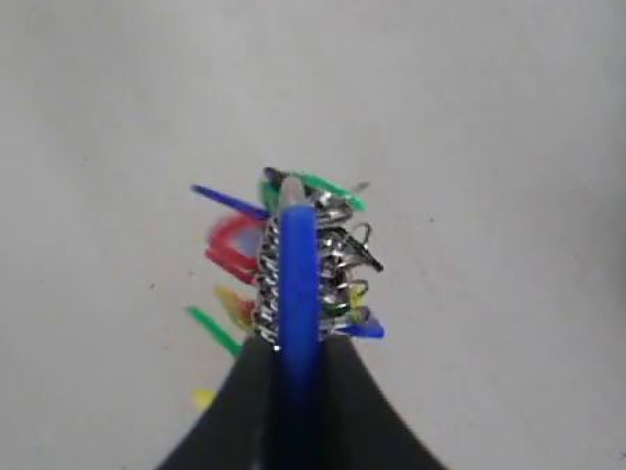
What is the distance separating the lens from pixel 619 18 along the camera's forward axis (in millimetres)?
390

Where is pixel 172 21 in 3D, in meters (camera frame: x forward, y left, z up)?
(0.374, 0.078, 0.118)

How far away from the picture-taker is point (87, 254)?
1.098ft

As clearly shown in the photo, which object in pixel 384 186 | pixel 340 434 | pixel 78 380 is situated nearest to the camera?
pixel 340 434

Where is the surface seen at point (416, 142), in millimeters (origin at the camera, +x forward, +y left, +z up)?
(359, -54, 48)

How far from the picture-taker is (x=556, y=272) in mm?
343

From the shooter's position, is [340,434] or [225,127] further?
[225,127]

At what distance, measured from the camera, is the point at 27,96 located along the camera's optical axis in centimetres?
35.7

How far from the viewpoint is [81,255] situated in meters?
0.334

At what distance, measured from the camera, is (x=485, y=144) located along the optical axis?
0.361 meters

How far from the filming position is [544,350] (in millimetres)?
331

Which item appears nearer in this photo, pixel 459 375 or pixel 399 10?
pixel 459 375

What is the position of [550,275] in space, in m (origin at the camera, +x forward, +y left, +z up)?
(0.343, -0.116, -0.020)

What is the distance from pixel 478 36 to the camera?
380 millimetres

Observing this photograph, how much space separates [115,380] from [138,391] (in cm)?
1.2

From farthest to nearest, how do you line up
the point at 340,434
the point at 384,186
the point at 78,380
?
the point at 384,186 → the point at 78,380 → the point at 340,434

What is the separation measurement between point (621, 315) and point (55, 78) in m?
0.311

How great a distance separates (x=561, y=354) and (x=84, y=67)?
0.926ft

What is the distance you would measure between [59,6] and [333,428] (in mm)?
353

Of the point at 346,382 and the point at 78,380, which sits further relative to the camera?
the point at 78,380

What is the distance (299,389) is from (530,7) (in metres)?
0.343

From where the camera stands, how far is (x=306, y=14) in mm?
379

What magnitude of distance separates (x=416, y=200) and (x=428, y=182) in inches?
0.48
